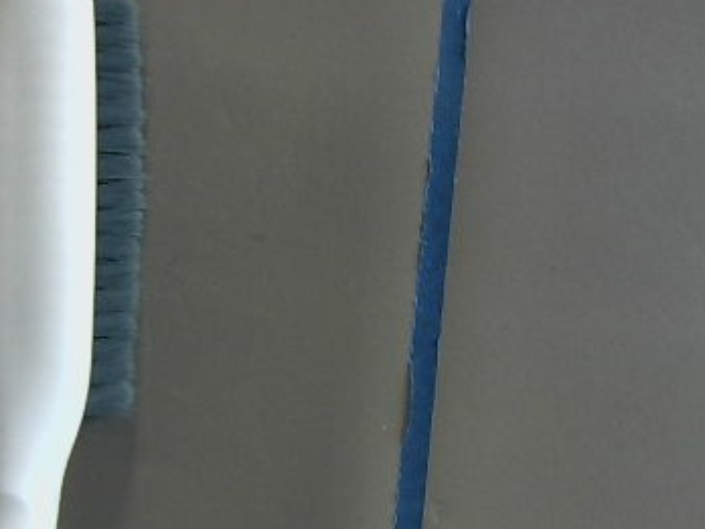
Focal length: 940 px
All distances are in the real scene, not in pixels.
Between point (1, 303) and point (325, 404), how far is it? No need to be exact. 11 centimeters
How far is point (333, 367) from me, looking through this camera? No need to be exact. 33 centimeters
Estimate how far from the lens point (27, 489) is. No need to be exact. 29 centimeters
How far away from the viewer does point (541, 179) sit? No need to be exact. 32 centimeters
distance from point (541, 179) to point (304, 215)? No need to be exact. 8 centimeters
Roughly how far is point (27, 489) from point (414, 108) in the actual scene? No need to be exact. 17 centimeters
